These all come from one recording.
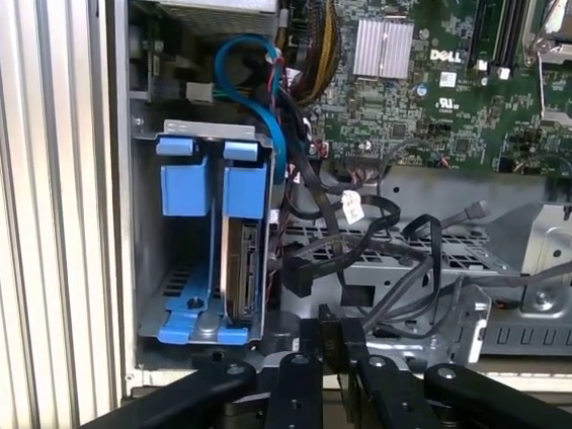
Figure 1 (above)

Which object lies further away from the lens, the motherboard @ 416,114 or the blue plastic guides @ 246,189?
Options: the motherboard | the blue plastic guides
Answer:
the motherboard
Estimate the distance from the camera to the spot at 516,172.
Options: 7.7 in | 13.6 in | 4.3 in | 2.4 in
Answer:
13.6 in
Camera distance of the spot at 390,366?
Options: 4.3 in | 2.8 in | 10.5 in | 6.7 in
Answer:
4.3 in
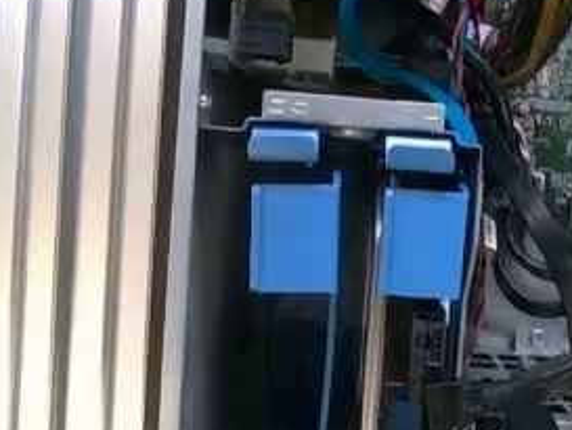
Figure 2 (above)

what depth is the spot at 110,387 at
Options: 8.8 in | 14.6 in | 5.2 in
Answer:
14.6 in
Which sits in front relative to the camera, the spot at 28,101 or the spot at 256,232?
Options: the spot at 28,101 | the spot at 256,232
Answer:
the spot at 256,232
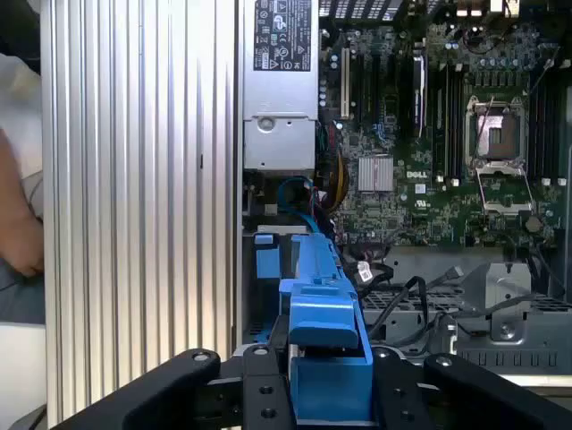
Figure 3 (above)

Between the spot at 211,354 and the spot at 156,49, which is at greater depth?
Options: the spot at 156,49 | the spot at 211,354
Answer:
the spot at 156,49
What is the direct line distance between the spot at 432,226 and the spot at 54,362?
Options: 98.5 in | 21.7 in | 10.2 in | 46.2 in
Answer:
21.7 in
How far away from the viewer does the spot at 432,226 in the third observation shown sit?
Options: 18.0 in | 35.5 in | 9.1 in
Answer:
18.0 in
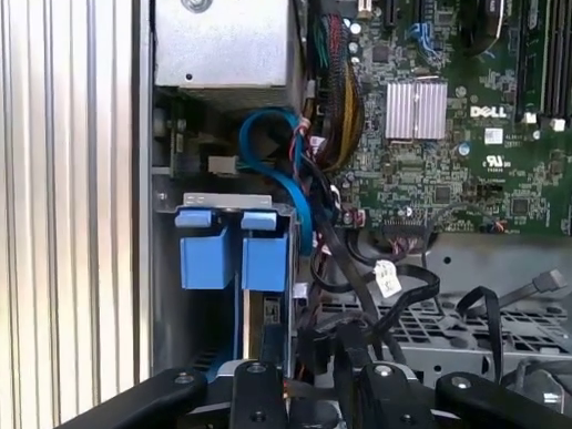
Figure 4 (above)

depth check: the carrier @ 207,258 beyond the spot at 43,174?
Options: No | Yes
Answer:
No
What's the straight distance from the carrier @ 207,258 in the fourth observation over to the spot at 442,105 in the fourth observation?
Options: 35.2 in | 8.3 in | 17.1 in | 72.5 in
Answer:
8.3 in
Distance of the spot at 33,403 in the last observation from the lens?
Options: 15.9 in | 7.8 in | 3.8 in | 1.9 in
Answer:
15.9 in
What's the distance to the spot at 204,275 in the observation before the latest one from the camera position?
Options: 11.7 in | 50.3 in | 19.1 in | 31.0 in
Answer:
19.1 in
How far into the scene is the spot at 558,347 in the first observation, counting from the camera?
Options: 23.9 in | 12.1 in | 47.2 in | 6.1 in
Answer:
12.1 in
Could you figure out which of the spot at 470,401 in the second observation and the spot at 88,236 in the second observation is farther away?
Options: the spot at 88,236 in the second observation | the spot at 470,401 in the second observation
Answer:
the spot at 88,236 in the second observation
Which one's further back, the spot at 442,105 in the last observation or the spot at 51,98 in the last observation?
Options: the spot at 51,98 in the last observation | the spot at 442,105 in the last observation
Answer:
the spot at 51,98 in the last observation
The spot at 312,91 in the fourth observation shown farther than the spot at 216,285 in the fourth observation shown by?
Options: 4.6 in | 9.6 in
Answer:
4.6 in
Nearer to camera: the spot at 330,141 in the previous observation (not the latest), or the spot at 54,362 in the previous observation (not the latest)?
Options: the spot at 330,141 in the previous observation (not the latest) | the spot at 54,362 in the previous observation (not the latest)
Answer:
the spot at 330,141 in the previous observation (not the latest)
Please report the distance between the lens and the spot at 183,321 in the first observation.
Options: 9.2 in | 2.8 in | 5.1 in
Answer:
9.2 in
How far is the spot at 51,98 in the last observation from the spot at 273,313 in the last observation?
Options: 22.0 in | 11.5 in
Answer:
11.5 in
